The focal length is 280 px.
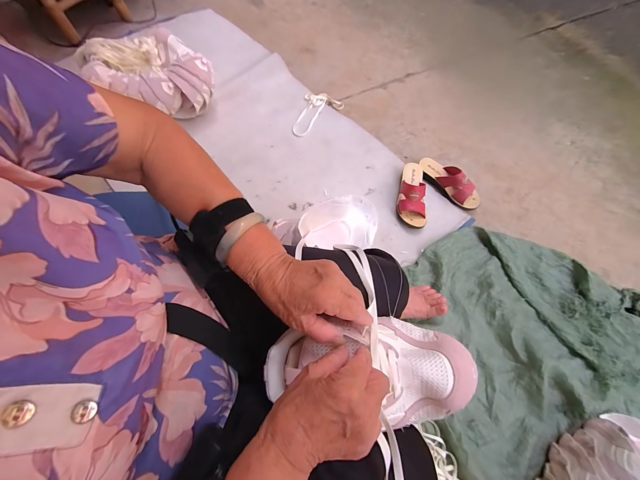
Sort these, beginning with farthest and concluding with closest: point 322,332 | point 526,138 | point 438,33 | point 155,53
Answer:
point 438,33, point 526,138, point 155,53, point 322,332

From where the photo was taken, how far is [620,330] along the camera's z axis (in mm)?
722

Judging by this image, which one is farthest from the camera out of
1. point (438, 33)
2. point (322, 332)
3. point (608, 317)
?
point (438, 33)

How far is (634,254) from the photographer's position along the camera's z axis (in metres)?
0.838

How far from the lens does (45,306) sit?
0.166 m

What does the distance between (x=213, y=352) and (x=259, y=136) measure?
89.9 cm

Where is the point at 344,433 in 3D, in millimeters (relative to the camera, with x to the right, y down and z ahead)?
(20, 152, 220)

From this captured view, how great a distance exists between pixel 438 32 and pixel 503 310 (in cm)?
128.7

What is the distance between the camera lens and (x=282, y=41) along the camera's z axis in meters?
1.248

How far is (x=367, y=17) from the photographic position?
138.6cm

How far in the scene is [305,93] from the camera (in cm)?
110.6

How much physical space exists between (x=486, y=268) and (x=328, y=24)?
1308 mm

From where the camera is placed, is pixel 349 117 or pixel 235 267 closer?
pixel 235 267

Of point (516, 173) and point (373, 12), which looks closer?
point (516, 173)

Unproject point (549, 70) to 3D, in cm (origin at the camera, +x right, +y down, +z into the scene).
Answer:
(100.9, -74.9, 123.6)

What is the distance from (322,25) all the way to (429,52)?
0.507m

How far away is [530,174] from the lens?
963 mm

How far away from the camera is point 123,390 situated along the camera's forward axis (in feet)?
0.636

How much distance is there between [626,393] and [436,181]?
0.703 m

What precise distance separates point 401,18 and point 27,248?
1.722 meters

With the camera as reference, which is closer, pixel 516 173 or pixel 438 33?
pixel 516 173

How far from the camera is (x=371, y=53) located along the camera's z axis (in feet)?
4.086

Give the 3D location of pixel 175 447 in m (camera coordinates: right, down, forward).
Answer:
(-0.128, 0.183, 0.248)
